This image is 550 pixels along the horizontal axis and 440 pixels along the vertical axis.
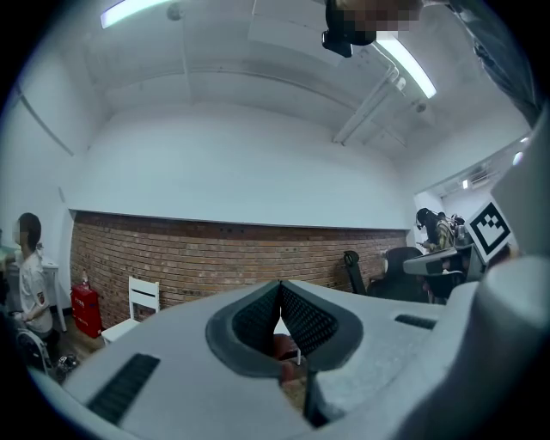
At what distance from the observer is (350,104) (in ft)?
4.445

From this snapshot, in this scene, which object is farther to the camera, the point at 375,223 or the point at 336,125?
the point at 336,125

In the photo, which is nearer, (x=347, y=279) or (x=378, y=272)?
(x=347, y=279)

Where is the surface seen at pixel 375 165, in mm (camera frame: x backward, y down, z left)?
(-1905, -911, -1780)

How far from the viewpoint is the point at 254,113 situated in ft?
4.743

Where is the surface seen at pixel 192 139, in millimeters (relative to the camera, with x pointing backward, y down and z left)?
(-1121, -817, 900)

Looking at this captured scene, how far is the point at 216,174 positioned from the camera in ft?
3.610

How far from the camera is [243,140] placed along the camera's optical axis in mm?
1277

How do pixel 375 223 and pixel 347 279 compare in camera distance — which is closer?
pixel 347 279

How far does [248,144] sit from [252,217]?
812mm

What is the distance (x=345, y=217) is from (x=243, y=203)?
1112 millimetres

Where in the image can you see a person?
(31, 274)

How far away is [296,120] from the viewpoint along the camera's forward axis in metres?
1.612

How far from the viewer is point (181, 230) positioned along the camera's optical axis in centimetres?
102.8

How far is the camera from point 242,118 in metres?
1.368

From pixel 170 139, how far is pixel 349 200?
85.69 inches

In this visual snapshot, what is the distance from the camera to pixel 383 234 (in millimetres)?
1682

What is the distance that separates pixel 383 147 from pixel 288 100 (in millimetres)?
2086
